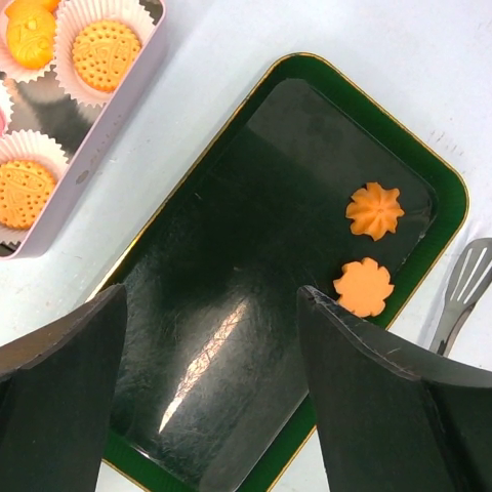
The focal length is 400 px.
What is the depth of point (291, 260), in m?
0.30
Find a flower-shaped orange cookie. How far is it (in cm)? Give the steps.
Pixel: (363, 286)
Edge pixels: (343, 275), (384, 299)
Size in pixels = √((384 - 343)² + (299 - 275)²) = 48 px
Physical size ≈ 3.5 cm
Depth = focal length · physical size / size in pixels = 400 · 3.5 / 48 = 29.2 cm
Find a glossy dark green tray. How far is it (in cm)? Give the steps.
Pixel: (253, 228)
Edge pixels: (123, 473), (386, 114)
Size in pixels = √((386 - 123)² + (473 - 114)²) = 445 px
Physical size ≈ 31.2 cm
Depth = focal length · physical size / size in pixels = 400 · 31.2 / 445 = 28.0 cm
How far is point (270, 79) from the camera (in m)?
0.29
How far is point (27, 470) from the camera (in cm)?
7.4
